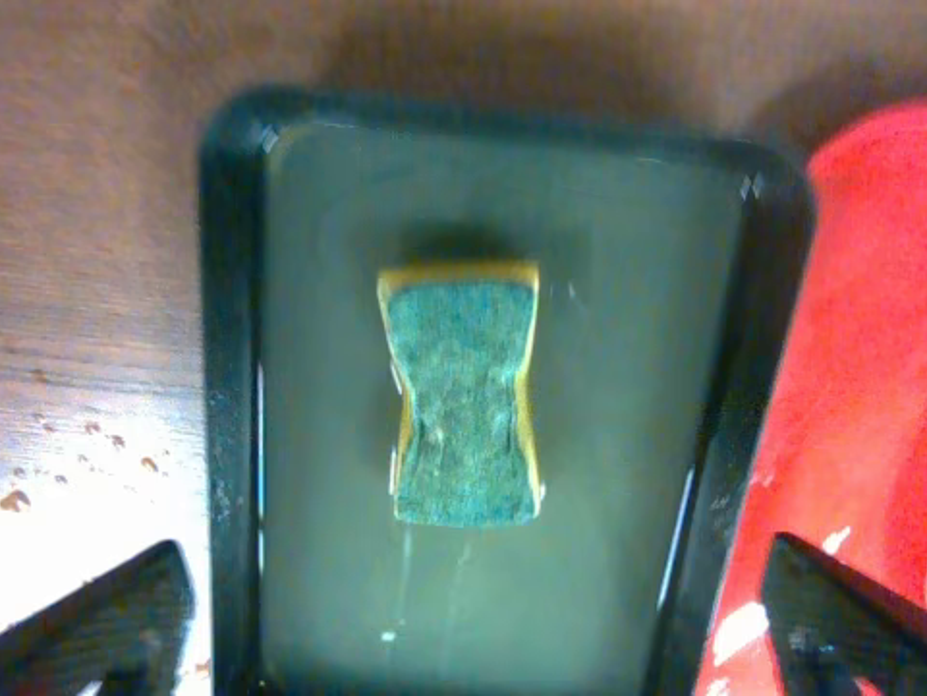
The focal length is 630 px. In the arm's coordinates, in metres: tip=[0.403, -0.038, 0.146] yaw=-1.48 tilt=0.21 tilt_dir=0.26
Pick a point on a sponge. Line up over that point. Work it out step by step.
Sponge: at (460, 308)
Where the gripper would land: (491, 359)
Offset right in the image ≈ -0.011 m
Offset up in the image ≈ 0.017 m
Image right, in the arm's axes = (cos(yaw), sin(yaw)) = (cos(-1.48), sin(-1.48)) = (0.091, -0.996)
Image up, in the arm's axes = (-sin(yaw), cos(yaw)) = (0.996, 0.091)
Move = offset right × image right + offset up × image up = -0.011 × (0.091, -0.996) + 0.017 × (0.996, 0.091) = (0.016, 0.013) m
Target = tip + move = (0.403, -0.038) + (0.016, 0.013) = (0.419, -0.025) m
Length of the move = √(0.016² + 0.013²) = 0.021 m
Lined up before moving (within 0.02 m)? 0.021 ≥ 0.02, so no
